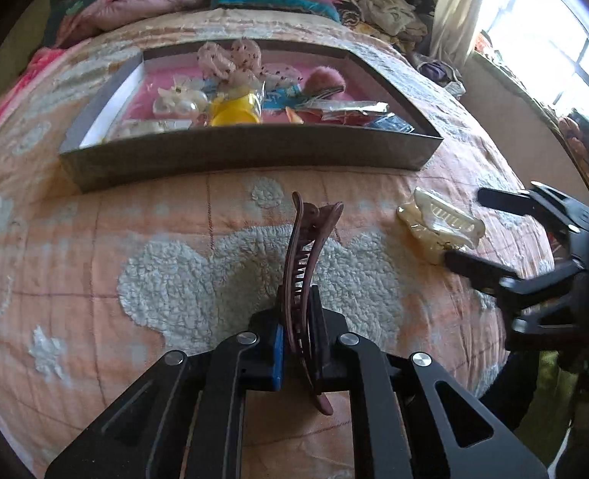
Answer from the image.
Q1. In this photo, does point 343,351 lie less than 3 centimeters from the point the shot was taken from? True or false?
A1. False

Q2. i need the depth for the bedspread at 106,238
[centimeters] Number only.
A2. 10.6

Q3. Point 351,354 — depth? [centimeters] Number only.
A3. 7.0

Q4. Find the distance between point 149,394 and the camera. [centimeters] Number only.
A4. 4.9

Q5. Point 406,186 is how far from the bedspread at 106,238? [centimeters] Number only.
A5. 22.1

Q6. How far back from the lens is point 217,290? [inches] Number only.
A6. 4.5

